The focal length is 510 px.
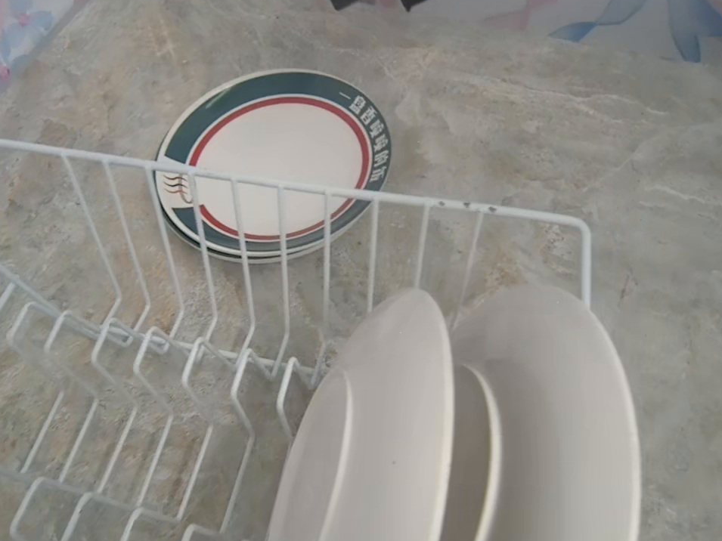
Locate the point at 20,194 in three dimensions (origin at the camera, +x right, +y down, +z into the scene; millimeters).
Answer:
(-291, -59, 421)

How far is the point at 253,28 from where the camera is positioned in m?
0.530

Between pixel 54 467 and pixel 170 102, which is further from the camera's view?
pixel 170 102

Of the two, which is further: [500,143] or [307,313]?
[500,143]

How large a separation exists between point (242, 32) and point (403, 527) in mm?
503

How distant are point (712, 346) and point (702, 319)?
1.9 cm

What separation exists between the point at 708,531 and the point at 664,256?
0.173 m

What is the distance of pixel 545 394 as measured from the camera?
0.549ft

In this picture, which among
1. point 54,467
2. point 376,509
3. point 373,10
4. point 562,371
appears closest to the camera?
point 376,509

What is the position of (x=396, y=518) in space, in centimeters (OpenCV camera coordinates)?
(1.0, 6.6, 13.8)

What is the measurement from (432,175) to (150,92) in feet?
0.911

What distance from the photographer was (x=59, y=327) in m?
0.351

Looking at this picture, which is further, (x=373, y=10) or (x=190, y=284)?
(x=373, y=10)

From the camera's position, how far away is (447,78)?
1.579 ft

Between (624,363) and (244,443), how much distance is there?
0.247 meters

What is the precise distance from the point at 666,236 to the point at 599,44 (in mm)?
259

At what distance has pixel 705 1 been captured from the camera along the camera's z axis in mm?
501

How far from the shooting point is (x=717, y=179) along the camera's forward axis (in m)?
0.412

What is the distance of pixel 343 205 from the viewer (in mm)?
377

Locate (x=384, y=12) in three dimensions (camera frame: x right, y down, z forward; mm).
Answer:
(20, -237, 535)

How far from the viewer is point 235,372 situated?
1.089 ft

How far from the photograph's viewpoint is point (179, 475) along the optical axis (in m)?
0.297

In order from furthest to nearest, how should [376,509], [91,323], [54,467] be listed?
1. [91,323]
2. [54,467]
3. [376,509]
